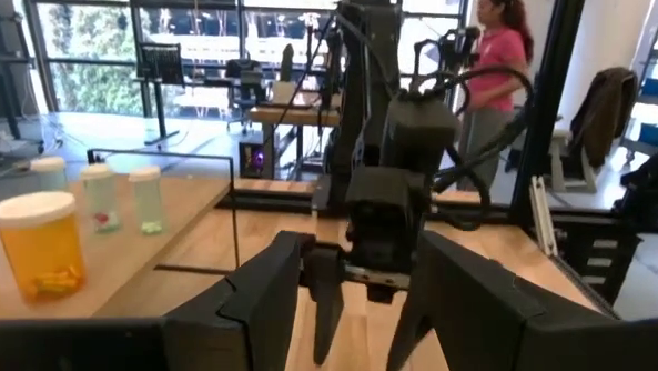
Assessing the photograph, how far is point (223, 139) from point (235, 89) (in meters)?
0.538

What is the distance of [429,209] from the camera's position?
30.6 centimetres

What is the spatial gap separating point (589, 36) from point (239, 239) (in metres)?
4.082

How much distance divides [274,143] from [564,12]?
5.834ft

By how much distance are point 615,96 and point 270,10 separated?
3019 millimetres

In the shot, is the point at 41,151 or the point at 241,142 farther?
the point at 41,151

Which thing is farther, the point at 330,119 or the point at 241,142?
the point at 241,142

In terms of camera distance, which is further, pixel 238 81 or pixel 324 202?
pixel 238 81

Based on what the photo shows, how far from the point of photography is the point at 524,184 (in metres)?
0.710

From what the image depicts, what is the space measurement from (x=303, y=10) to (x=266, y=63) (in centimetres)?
65.5

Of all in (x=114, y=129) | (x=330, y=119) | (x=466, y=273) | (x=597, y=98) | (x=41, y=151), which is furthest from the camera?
(x=114, y=129)

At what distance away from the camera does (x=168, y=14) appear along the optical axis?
12.066 feet

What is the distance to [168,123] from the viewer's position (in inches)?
152.44

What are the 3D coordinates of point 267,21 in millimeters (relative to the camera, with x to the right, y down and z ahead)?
(-628, -1675, 3654)

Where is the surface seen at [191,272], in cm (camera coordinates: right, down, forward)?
(-20.6, 13.0, 53.2)

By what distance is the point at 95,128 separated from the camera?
12.395 feet

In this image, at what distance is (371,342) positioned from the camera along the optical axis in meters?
0.418

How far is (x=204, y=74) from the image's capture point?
12.359 ft

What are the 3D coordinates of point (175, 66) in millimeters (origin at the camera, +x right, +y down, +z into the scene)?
(-1548, -1203, 3585)

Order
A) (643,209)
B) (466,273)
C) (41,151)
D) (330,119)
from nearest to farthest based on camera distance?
(466,273)
(643,209)
(330,119)
(41,151)

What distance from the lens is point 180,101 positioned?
12.537 ft

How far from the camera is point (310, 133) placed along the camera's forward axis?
2.957 meters

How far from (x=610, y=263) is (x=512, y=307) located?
2.889 feet
